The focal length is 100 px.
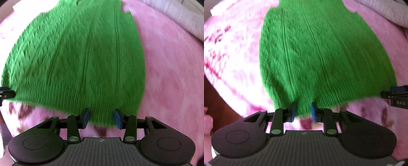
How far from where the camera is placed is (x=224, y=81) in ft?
0.58

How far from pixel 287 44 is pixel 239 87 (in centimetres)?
14.9

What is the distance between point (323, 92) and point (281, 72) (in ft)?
0.30

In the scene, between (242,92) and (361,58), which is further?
(361,58)

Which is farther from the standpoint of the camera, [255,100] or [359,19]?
[359,19]

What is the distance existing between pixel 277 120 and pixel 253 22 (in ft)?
1.12

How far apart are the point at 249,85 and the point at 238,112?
6.6cm

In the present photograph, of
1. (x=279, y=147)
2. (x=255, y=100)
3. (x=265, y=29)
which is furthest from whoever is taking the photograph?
(x=265, y=29)

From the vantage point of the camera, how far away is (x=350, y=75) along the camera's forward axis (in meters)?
0.19

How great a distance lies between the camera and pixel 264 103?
0.553 feet

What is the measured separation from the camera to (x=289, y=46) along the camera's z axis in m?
0.20

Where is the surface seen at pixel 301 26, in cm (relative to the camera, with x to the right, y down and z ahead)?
(-0.6, -15.3, 23.3)

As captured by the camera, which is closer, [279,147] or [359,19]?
[279,147]

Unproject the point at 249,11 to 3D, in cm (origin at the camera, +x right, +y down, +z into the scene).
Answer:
(-26.1, -33.1, 29.9)

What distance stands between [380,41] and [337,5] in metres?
0.25

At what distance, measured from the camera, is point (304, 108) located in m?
0.16

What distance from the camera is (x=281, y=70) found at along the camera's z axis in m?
0.18

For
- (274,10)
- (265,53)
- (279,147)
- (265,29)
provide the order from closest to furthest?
1. (279,147)
2. (265,53)
3. (265,29)
4. (274,10)

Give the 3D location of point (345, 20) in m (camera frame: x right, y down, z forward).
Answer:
(0.149, -0.217, 0.266)

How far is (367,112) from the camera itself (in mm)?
173

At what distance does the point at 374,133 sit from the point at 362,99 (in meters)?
0.15

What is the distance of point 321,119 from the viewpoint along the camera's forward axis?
98 millimetres

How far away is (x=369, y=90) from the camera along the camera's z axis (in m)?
0.19
